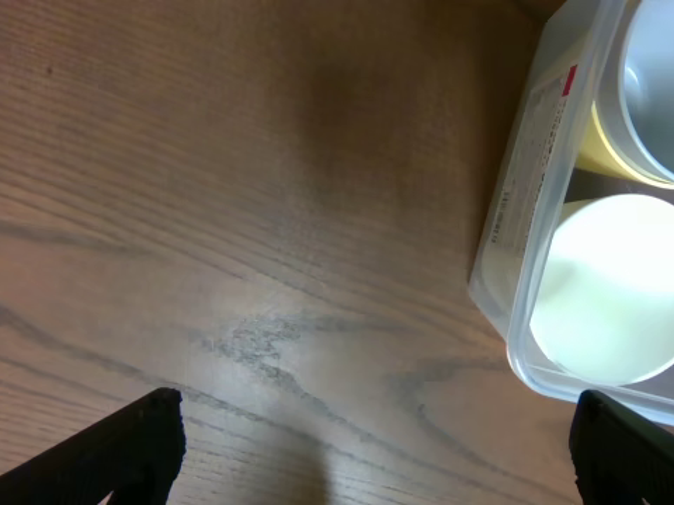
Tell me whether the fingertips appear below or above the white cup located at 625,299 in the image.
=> Below
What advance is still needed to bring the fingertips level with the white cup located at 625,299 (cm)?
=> 9.9 centimetres
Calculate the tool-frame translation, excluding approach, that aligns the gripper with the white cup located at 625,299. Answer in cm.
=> Right by 11.2 centimetres, then down by 3.3 centimetres
